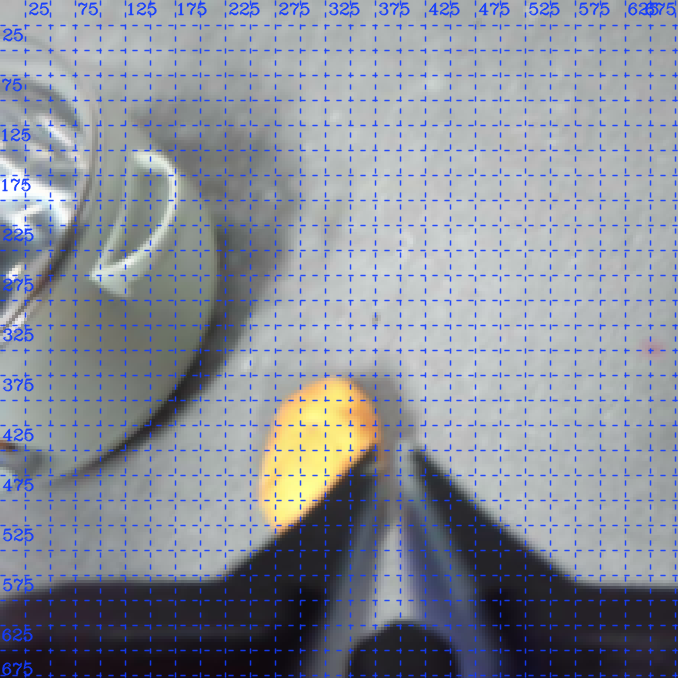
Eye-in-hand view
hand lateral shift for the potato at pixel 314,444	3.8 centimetres to the left.
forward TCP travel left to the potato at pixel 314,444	15.5 centimetres.
